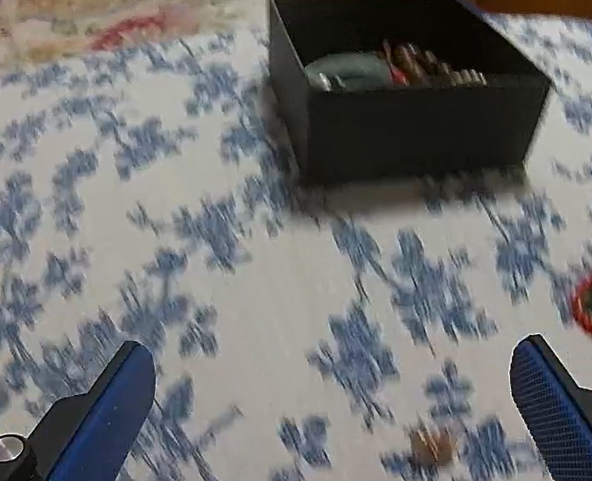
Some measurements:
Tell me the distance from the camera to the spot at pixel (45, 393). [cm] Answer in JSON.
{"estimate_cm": 16.4}
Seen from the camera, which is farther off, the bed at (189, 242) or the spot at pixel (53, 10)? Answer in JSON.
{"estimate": "spot at pixel (53, 10)"}
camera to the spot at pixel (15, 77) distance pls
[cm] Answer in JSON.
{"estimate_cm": 33.2}
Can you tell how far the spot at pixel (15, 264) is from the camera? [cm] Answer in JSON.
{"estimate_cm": 20.6}
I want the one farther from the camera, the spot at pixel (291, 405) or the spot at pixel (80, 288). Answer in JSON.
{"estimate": "spot at pixel (80, 288)"}
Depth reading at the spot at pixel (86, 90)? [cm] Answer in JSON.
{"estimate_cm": 31.2}
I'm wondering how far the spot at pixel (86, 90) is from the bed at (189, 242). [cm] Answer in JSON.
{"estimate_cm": 17.1}
